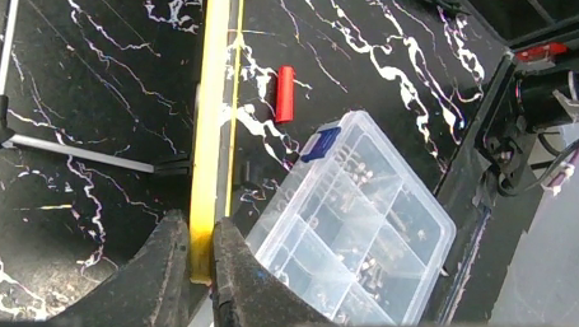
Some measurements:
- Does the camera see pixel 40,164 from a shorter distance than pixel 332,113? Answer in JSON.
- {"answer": true}
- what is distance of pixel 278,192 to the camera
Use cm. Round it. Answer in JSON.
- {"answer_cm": 39}
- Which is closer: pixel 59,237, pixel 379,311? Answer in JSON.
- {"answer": "pixel 59,237"}
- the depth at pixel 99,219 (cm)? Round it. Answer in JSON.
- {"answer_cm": 31}
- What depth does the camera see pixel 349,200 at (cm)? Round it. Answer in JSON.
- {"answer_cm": 39}
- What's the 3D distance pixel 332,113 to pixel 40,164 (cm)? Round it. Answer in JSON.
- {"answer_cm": 23}
